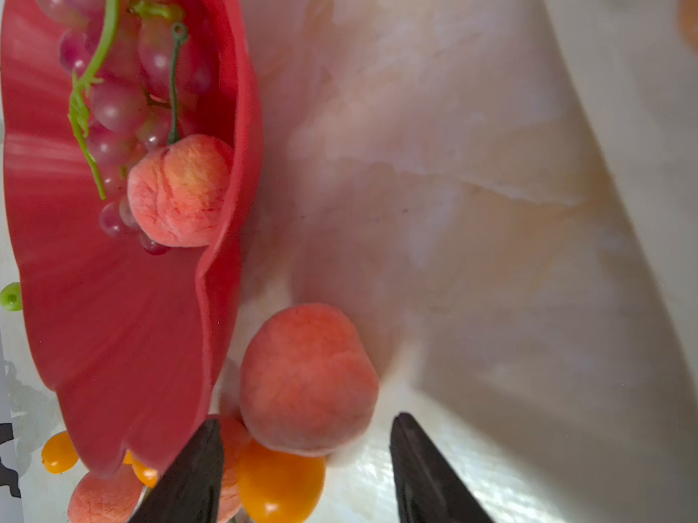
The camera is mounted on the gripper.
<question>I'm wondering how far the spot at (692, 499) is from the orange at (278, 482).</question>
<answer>101 mm</answer>
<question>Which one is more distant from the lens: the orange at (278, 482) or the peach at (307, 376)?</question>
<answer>the orange</answer>
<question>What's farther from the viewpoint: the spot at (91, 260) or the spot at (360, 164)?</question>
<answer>the spot at (91, 260)</answer>
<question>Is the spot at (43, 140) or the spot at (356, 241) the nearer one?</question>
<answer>the spot at (356, 241)</answer>
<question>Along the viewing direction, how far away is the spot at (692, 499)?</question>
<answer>83 mm</answer>
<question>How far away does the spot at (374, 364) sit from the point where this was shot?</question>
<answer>120 mm</answer>
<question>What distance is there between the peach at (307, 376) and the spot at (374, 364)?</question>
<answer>34 mm</answer>
